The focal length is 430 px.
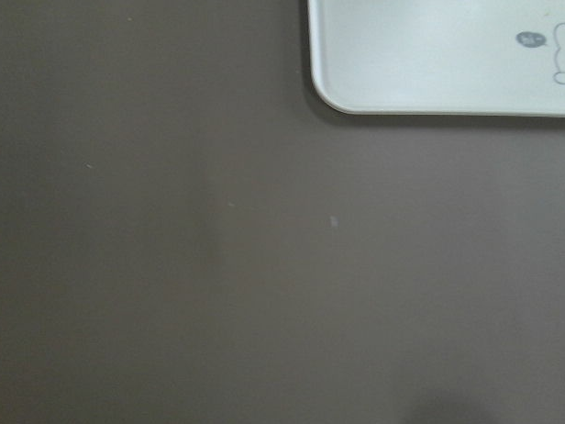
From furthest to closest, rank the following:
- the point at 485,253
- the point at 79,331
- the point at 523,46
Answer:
the point at 523,46 → the point at 485,253 → the point at 79,331

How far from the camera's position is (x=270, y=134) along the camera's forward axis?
347 mm

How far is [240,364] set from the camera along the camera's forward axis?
0.305 m

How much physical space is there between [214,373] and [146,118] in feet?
0.664

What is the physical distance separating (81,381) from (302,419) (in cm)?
15.6

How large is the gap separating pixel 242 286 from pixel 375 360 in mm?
112

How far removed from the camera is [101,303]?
1.006ft

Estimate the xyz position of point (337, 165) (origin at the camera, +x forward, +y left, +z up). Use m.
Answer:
(0.346, -0.045, 0.038)

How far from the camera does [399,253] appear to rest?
1.096 ft

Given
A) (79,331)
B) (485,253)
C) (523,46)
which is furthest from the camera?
(523,46)

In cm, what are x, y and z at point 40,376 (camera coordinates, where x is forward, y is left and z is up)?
(29.2, 16.7, -11.4)

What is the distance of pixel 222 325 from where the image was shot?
1.018ft

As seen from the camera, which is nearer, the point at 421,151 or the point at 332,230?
the point at 332,230

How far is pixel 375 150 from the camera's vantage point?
35.2cm

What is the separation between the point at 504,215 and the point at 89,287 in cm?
32.8

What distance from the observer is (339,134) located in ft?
1.156

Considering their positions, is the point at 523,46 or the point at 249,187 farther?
the point at 523,46

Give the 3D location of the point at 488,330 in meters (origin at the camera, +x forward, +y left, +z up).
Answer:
(0.327, -0.158, -0.091)

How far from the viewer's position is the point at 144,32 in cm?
35.8

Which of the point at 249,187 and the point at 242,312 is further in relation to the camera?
the point at 249,187

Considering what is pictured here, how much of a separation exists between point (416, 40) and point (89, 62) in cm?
27.9

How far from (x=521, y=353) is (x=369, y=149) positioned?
197 mm

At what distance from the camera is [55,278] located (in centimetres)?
30.8
